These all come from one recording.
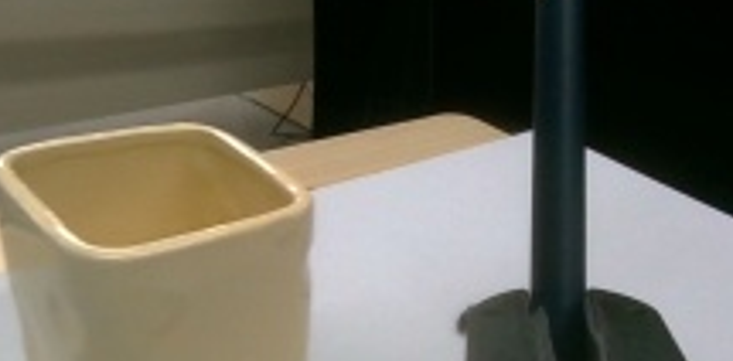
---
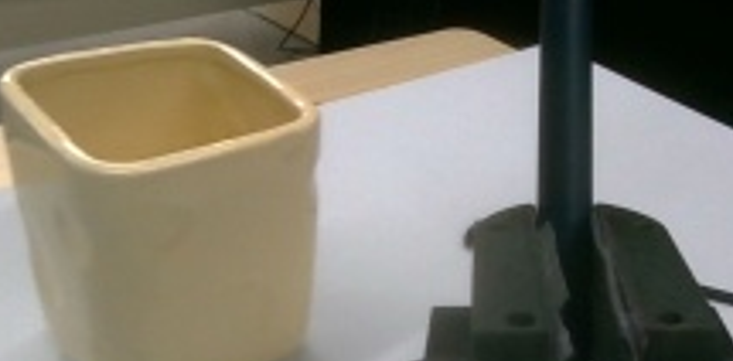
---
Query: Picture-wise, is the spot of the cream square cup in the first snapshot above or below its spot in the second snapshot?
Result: Below.
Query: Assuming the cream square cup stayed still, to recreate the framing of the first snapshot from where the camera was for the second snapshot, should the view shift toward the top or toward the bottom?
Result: Toward the top.
